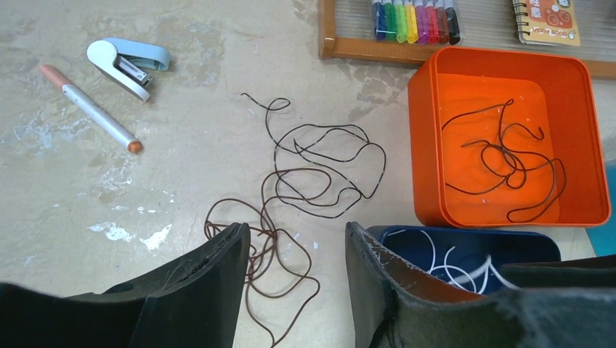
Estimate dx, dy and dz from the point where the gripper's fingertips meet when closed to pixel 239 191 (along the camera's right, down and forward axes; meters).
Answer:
(-0.067, -0.010, 0.172)

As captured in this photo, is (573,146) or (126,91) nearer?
(126,91)

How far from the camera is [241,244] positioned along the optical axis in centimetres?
12.6

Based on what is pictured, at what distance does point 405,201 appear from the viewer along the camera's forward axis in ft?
1.131

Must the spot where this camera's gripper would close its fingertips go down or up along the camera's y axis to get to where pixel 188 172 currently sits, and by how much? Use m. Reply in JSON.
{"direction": "up", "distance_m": 0.030}

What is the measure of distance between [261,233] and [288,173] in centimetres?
6.8

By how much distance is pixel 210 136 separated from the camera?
1.065 feet

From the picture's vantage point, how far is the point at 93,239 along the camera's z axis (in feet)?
0.961

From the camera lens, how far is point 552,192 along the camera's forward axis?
1.214 feet

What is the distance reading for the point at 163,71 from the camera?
1.078ft

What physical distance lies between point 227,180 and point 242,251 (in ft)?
0.660

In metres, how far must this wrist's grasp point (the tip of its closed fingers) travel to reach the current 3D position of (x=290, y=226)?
0.176

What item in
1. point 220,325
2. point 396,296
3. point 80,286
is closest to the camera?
point 396,296

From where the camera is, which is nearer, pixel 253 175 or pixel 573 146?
pixel 253 175

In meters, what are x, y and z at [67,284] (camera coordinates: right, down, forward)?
(-0.225, 0.099, 0.284)

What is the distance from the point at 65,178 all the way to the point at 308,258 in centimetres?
24.9

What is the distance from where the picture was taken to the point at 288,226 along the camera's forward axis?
322mm

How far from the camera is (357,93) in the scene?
0.357 meters

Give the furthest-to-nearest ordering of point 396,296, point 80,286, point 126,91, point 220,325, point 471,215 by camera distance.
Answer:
point 471,215, point 126,91, point 80,286, point 220,325, point 396,296

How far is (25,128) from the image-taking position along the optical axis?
0.984 feet

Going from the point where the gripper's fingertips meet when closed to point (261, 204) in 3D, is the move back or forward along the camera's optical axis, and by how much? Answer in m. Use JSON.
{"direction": "forward", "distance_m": 0.173}

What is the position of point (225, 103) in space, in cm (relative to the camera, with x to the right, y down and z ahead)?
(-9.3, -7.9, 33.3)

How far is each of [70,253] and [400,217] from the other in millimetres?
327

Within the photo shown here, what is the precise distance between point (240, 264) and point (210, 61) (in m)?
0.277

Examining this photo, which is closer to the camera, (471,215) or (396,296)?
(396,296)

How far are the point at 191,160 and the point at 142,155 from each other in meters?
0.048

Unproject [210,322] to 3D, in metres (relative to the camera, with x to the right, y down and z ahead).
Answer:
(-0.029, 0.042, 0.089)
